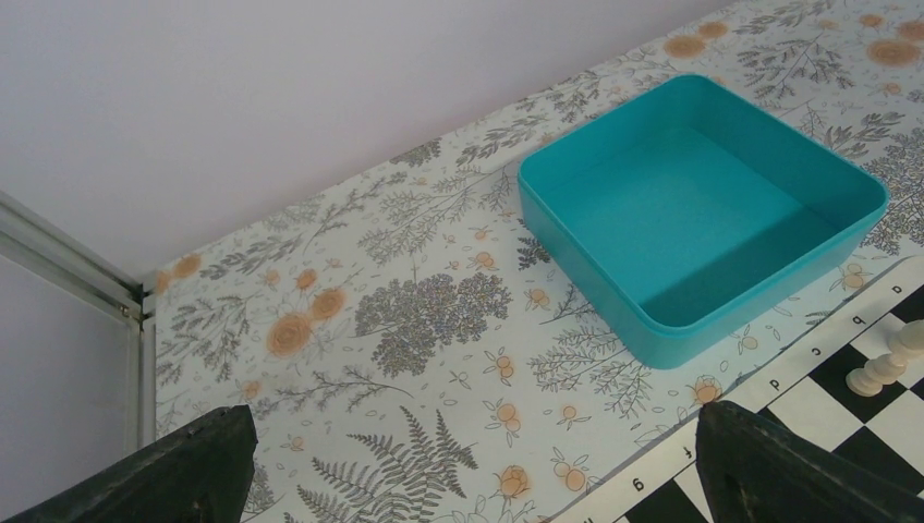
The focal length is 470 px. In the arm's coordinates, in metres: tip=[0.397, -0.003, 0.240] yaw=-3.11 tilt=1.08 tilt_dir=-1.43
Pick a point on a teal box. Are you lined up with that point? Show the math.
Teal box: at (697, 211)
Where the gripper would land if lowered vertically: below the picture
Gap right in the picture ≈ 0.142 m
Gap up in the picture ≈ 0.229 m
Picture right, in the arm's axes = (cos(yaw), sin(yaw)) = (cos(-3.11), sin(-3.11)) = (-1.000, -0.032)
Picture up, in the arm's axes = (-sin(yaw), cos(yaw)) = (0.032, -1.000)
Move = gap right · picture right + gap up · picture up = 0.142 · (-1.000, -0.032) + 0.229 · (0.032, -1.000) = (-0.135, -0.234) m
Goal = tip + move = (0.397, -0.003) + (-0.135, -0.234) = (0.262, -0.237) m
Distance to move = √((-0.135)² + (-0.234)²) = 0.270 m
Lined up (within 0.02 m)? 0.270 ≥ 0.02, so no
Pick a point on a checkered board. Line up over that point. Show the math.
Checkered board: at (867, 429)
Where the gripper would land if lowered vertically: below the picture
Gap right in the picture ≈ 0.191 m
Gap up in the picture ≈ 0.054 m
Picture right, in the arm's axes = (cos(yaw), sin(yaw)) = (cos(-3.11), sin(-3.11)) = (-1.000, -0.032)
Picture up, in the arm's axes = (-sin(yaw), cos(yaw)) = (0.032, -1.000)
Move = gap right · picture right + gap up · picture up = 0.191 · (-1.000, -0.032) + 0.054 · (0.032, -1.000) = (-0.189, -0.060) m
Goal = tip + move = (0.397, -0.003) + (-0.189, -0.060) = (0.208, -0.063) m
Distance to move = √((-0.189)² + (-0.060)²) = 0.198 m
Lined up before moving (within 0.02 m)? 0.198 ≥ 0.02, so no
